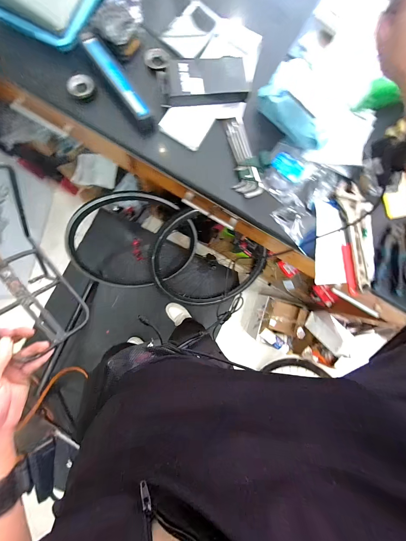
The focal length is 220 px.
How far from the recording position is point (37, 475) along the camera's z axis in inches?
12.01

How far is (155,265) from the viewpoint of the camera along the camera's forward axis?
3.870ft

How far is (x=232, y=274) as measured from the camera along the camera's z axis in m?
1.389

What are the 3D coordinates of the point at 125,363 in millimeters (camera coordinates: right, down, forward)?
(-154, 185, 438)

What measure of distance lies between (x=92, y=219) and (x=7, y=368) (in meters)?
1.178

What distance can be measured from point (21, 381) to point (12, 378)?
0.016m

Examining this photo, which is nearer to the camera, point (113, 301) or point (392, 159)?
point (392, 159)

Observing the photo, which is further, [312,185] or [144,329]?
[144,329]

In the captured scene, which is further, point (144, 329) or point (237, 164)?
point (144, 329)

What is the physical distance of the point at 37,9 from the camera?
1.839 feet

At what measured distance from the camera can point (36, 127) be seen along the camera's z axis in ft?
3.052

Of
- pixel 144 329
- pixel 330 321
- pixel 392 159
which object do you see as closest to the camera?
pixel 392 159

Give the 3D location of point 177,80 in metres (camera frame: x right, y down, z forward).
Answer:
(-0.062, -0.457, 0.531)

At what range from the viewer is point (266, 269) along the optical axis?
1412 millimetres

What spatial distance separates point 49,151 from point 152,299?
969mm

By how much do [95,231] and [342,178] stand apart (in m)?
1.267

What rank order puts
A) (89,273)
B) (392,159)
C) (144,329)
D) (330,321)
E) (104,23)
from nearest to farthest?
1. (392,159)
2. (104,23)
3. (330,321)
4. (89,273)
5. (144,329)

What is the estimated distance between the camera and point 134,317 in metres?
1.508

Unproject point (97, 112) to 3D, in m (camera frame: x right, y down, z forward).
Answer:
(-0.277, -0.414, 0.578)

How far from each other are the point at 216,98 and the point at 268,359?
4.317 feet

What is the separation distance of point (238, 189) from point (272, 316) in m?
0.862

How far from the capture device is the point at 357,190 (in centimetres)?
57.8

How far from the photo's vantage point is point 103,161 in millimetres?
1064
